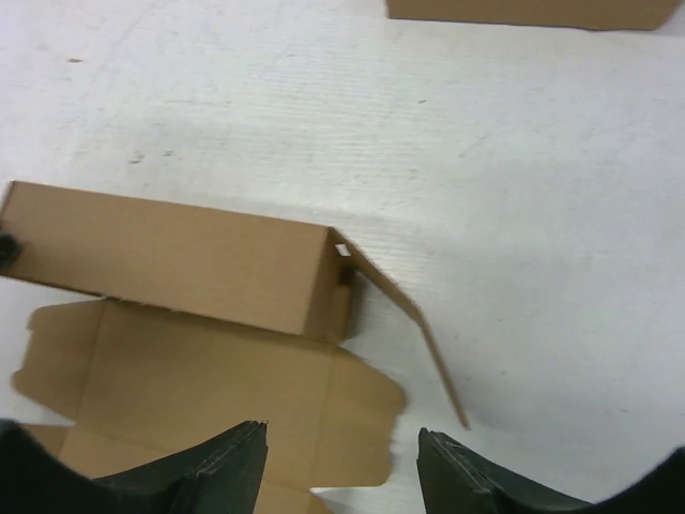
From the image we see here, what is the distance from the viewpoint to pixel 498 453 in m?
0.237

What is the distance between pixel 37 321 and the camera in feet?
0.993

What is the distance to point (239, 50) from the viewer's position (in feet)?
1.023

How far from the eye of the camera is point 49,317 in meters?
0.301

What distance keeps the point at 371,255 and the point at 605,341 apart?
14.3 cm

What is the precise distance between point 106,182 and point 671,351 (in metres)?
0.384

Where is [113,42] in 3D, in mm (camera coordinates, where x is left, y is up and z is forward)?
(181, 171, 333)

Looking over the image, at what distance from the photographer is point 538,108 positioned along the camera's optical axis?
0.267m

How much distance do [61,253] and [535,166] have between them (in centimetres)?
27.2

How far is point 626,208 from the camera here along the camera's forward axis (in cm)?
24.8

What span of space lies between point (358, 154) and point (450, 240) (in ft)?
0.273

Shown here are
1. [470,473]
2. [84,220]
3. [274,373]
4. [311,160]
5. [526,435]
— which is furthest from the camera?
[311,160]

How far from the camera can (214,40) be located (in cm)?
31.7

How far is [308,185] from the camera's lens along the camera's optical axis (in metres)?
0.285

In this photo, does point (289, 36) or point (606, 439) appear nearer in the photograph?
point (606, 439)

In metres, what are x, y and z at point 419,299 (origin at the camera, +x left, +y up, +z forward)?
(-0.048, -0.027, 0.259)

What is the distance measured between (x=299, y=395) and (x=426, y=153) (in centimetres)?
17.4

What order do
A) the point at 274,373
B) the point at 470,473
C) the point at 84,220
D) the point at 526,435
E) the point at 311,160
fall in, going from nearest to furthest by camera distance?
1. the point at 470,473
2. the point at 84,220
3. the point at 526,435
4. the point at 274,373
5. the point at 311,160

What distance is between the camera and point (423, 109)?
11.01 inches

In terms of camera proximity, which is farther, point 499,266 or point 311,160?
point 311,160

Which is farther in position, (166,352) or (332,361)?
(166,352)

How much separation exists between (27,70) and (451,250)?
369 millimetres

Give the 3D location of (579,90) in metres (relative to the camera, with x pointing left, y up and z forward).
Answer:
(-0.152, 0.105, 0.264)
